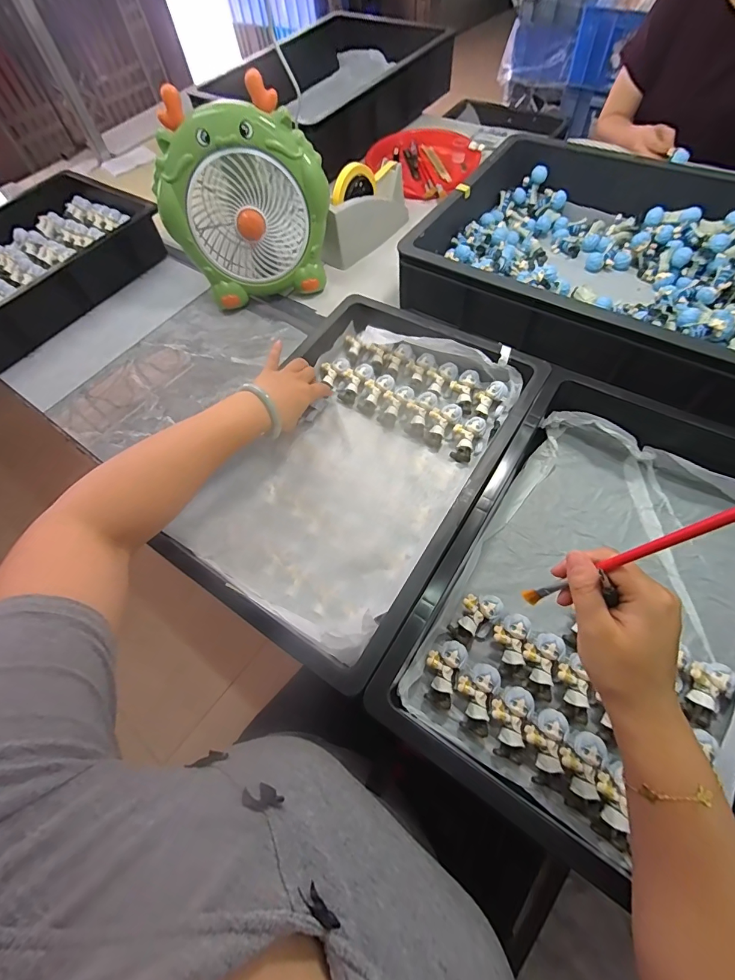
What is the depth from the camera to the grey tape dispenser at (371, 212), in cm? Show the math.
Edges: (351, 162), (351, 267)
Real size across the line of sight ≈ 20.2 cm
Size in the image = 267 - 162 = 105 px
Focal length ≈ 390 px
Distance = focal length * real size / size in the image = 390 * 20.2 / 105 = 75.0 cm
